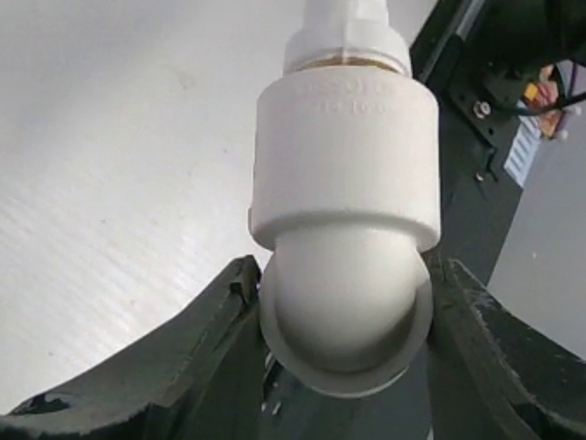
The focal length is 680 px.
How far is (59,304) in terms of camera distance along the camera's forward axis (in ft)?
1.126

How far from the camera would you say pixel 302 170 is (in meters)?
0.126

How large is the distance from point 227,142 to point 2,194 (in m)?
0.128

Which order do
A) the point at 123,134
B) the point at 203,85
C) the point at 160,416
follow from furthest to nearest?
1. the point at 203,85
2. the point at 123,134
3. the point at 160,416

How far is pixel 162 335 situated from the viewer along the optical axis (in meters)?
0.101

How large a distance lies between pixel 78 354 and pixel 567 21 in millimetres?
384

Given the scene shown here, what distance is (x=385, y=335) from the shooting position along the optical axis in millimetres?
120

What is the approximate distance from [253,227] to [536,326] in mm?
484

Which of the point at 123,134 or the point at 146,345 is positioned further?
the point at 123,134

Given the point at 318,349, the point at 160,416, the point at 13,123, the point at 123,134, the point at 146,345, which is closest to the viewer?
the point at 160,416

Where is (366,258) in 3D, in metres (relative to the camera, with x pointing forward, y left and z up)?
(0.122, -0.013, -0.007)

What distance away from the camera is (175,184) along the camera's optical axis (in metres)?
0.386

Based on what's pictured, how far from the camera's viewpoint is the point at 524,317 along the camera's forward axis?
1.808 ft

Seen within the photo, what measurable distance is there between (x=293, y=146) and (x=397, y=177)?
0.020 meters

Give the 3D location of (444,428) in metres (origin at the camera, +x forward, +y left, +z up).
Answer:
(0.117, -0.026, -0.036)

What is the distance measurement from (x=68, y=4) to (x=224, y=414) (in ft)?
1.055

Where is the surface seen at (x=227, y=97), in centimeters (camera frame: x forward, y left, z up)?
(41.2, 3.8, 7.4)

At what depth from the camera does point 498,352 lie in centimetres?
9.0

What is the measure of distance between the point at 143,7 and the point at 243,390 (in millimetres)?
324

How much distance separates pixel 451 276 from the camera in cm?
12.7

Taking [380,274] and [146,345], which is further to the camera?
[380,274]

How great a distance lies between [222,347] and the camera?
9.5 centimetres

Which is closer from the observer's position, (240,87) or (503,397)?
(503,397)
